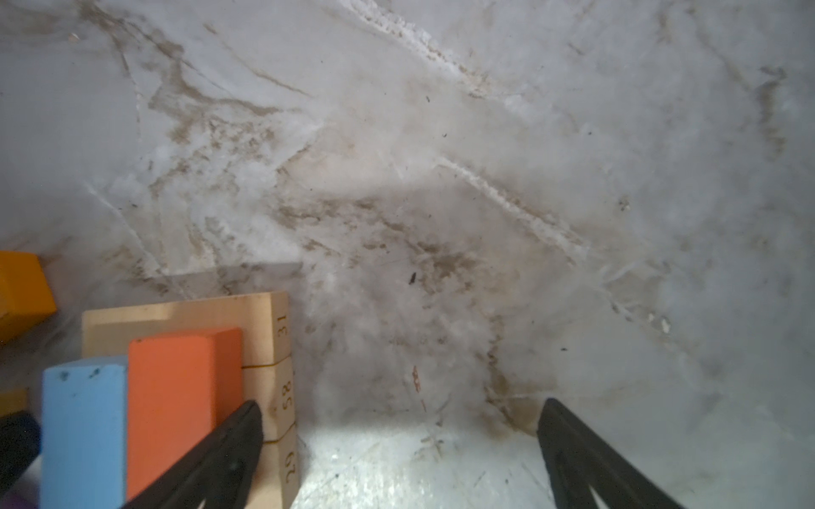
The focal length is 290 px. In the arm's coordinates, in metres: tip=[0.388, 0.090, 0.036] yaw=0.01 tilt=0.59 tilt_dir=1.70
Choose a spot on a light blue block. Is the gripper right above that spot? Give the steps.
Light blue block: pixel (83, 386)
Going straight down, the gripper lands at: (402, 393)
Gap right in the picture ≈ -0.101 m
Gap up in the picture ≈ 0.010 m
Picture right, in the arm's axes = (cos(yaw), sin(yaw)) = (cos(0.01), sin(0.01)) = (1.000, 0.010)
Picture up, in the arm's axes = (-sin(yaw), cos(yaw)) = (-0.010, 1.000)
Move = gap right × picture right + gap up × picture up = -0.101 × (1.000, 0.010) + 0.010 × (-0.010, 1.000) = (-0.101, 0.009) m
Target = tip + move = (0.388, 0.090) + (-0.101, 0.009) = (0.287, 0.099) m
Distance to move = √((-0.101)² + 0.009²) = 0.101 m
Lined up (within 0.02 m)? 0.101 ≥ 0.02, so no
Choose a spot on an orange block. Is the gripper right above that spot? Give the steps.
Orange block: pixel (185, 380)
Going straight down, the gripper lands at: (402, 393)
Gap right in the picture ≈ -0.066 m
Gap up in the picture ≈ 0.013 m
Picture right, in the arm's axes = (cos(yaw), sin(yaw)) = (cos(0.01), sin(0.01)) = (1.000, 0.010)
Picture up, in the arm's axes = (-sin(yaw), cos(yaw)) = (-0.010, 1.000)
Move = gap right × picture right + gap up × picture up = -0.066 × (1.000, 0.010) + 0.013 × (-0.010, 1.000) = (-0.066, 0.012) m
Target = tip + move = (0.388, 0.090) + (-0.066, 0.012) = (0.322, 0.102) m
Distance to move = √((-0.066)² + 0.012²) = 0.067 m
Lined up (within 0.02 m)? 0.067 ≥ 0.02, so no
